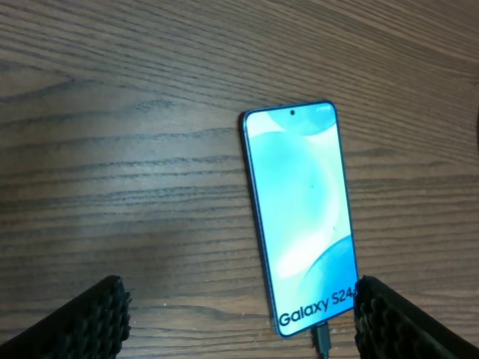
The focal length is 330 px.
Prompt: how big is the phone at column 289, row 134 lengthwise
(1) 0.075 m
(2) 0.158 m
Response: (2)

